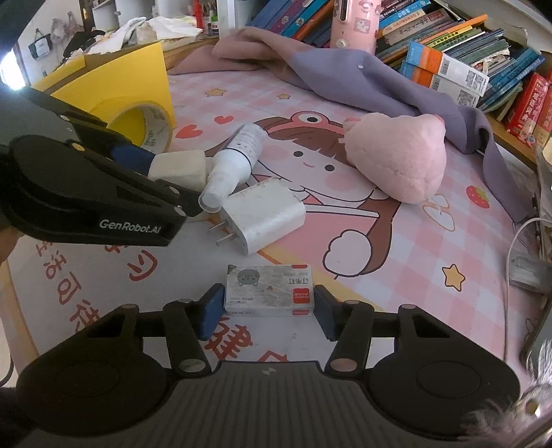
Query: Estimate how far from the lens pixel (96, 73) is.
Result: It's roughly 6.6 in from the lens.
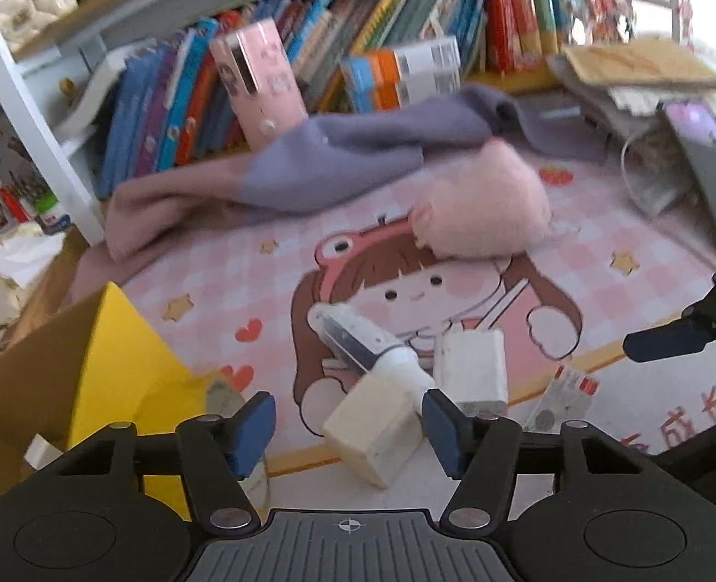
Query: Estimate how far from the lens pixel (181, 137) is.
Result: It's roughly 20.1 in from the lens.
